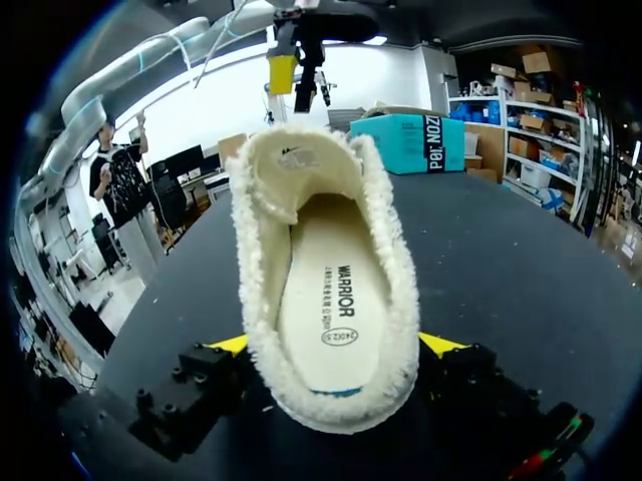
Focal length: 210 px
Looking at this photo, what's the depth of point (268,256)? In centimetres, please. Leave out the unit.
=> 10.5
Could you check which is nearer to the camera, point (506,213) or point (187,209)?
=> point (506,213)
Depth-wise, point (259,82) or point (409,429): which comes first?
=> point (409,429)
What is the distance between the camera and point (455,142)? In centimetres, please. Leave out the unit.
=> 41.8
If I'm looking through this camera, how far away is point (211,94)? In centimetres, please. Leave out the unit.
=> 209.4
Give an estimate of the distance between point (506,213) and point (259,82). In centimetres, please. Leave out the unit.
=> 354.1
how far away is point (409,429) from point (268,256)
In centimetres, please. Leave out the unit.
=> 11.2
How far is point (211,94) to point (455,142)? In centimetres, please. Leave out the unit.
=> 354.8
